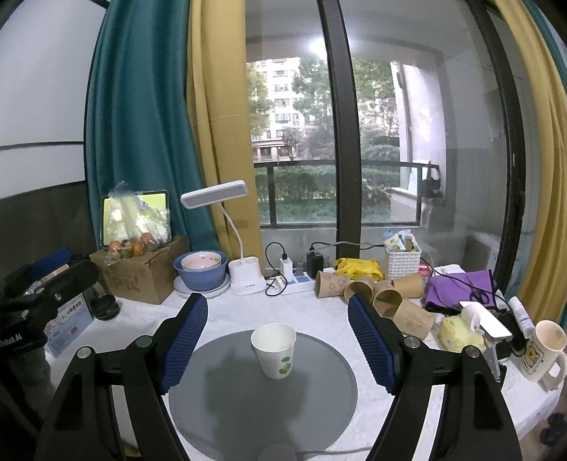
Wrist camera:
Estimate depth: point <319, 178>. Round it. Answer: About 73 cm.
Estimate the camera's range to the mat at <262, 399>. Round it. Answer: About 29 cm.
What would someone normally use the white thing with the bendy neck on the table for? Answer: It is a desk lamp, used to light up a work area.
What's the camera depth reading for the desk lamp at <247, 276>? Round it. Answer: About 66 cm.
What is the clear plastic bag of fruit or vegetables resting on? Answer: The bag is on top of a brown cardboard box.
So how far is the cup at <275, 349> from the mat at <262, 399>? Round it. Answer: About 9 cm.
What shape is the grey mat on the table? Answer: Round
